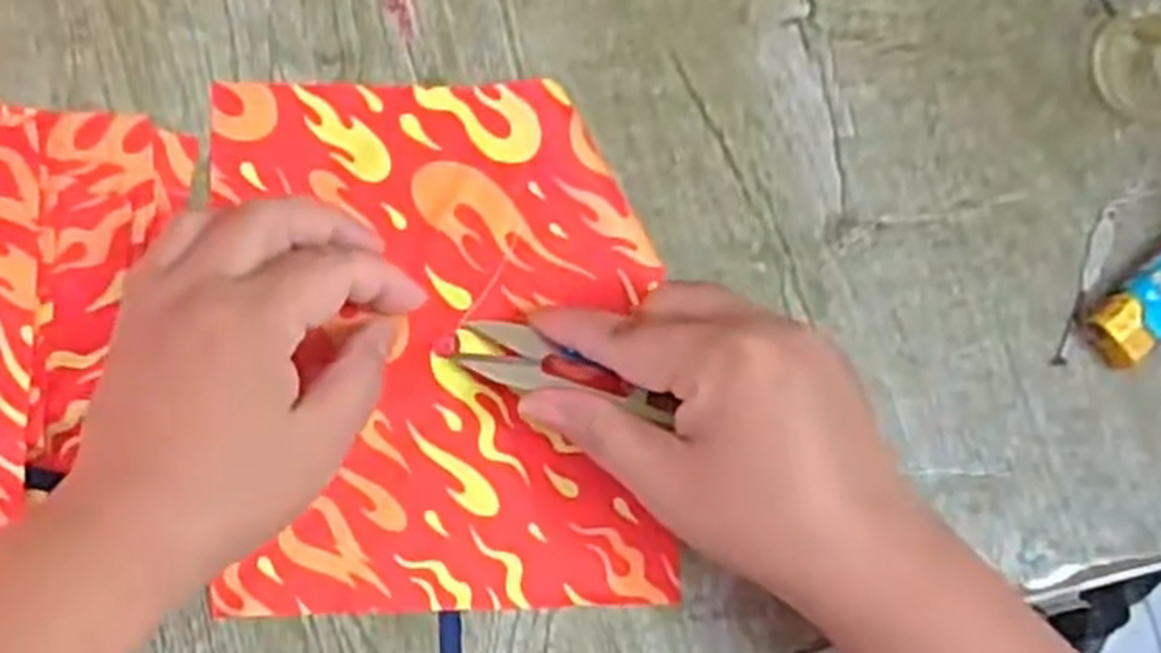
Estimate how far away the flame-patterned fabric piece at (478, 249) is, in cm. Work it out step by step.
Opposite edges: (442, 87), (442, 612)
Actual size ≈ 17.6 cm
Size in the image = 612 - 87 = 525 px
Focal length ≈ 1060 px
Distance from the camera = focal length · actual size / size in the image = 1060 · 17.6 / 525 = 35.5 cm
